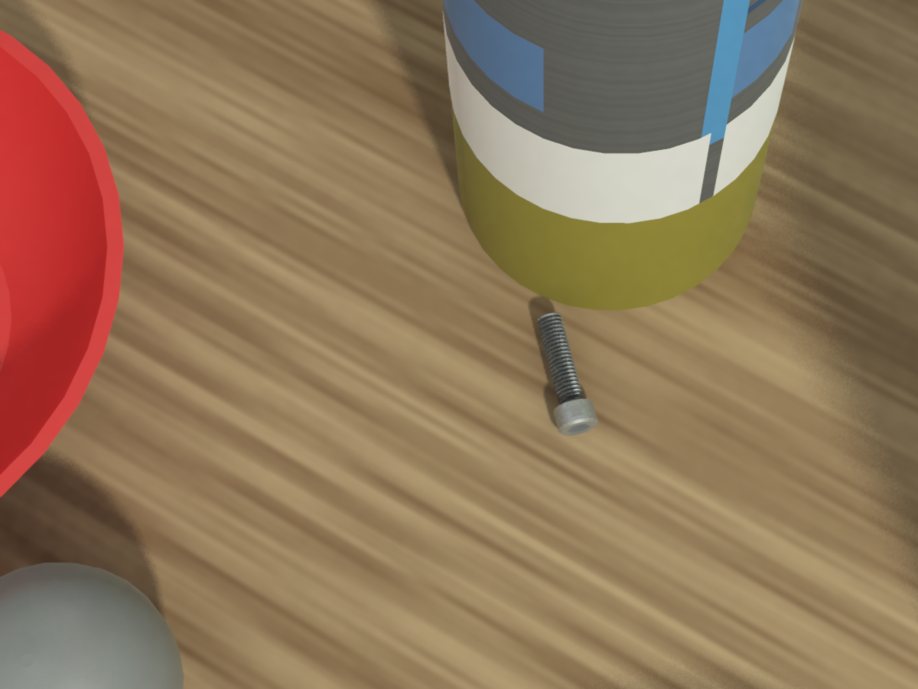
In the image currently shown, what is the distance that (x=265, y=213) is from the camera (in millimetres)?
388

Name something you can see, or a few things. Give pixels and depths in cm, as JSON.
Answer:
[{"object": "bolt", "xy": [565, 379], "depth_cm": 36.6}]

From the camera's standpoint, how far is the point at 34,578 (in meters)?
0.32

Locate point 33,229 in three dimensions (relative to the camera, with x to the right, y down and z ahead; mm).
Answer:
(-83, -22, 377)

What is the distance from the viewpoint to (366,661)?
0.35m

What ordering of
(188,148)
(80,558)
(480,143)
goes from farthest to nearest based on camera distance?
(188,148)
(80,558)
(480,143)

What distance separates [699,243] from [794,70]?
5.7cm

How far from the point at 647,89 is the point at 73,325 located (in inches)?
4.91

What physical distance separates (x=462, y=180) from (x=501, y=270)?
0.069 ft

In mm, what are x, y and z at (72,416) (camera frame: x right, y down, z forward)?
(-75, 14, 374)

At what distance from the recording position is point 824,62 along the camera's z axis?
1.299 ft

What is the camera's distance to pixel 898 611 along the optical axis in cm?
35.3

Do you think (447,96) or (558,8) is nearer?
(558,8)

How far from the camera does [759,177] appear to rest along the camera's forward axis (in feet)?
1.20

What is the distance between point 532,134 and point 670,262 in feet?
0.18

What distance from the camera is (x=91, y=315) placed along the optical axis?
353 millimetres

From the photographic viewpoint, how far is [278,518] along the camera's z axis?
0.36 m

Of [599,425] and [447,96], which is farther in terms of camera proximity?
[447,96]
